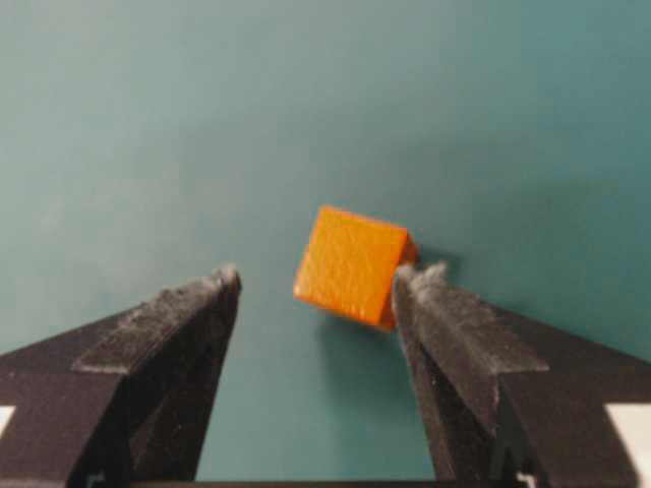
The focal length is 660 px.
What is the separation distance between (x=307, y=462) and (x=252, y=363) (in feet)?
0.101

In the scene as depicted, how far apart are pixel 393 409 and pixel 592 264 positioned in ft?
0.211

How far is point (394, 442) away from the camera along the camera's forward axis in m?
0.176

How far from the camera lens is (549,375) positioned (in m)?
0.088

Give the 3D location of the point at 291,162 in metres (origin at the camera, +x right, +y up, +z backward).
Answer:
(-0.009, 0.027, -0.194)

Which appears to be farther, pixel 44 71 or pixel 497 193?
pixel 44 71

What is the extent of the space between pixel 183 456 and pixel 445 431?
51mm

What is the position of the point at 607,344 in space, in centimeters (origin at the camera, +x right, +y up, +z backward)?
(7.3, -2.3, -16.8)

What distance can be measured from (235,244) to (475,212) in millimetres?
69

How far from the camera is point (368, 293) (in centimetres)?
15.5

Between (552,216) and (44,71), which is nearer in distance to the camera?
(552,216)

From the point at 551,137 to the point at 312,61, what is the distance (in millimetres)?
73

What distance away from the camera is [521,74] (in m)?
0.184

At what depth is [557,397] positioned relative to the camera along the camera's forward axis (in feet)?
0.275

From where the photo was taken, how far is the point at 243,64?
203 millimetres

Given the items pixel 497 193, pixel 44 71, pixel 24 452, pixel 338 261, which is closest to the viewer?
pixel 24 452

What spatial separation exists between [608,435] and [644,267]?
10.6 centimetres

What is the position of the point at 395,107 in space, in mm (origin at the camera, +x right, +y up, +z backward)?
(21, 42, -191)

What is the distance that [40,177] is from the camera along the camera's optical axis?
0.213 meters

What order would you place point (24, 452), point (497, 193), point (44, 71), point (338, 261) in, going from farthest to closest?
point (44, 71), point (497, 193), point (338, 261), point (24, 452)

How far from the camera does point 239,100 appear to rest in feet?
0.661

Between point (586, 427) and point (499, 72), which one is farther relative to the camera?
point (499, 72)

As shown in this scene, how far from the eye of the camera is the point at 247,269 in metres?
0.192
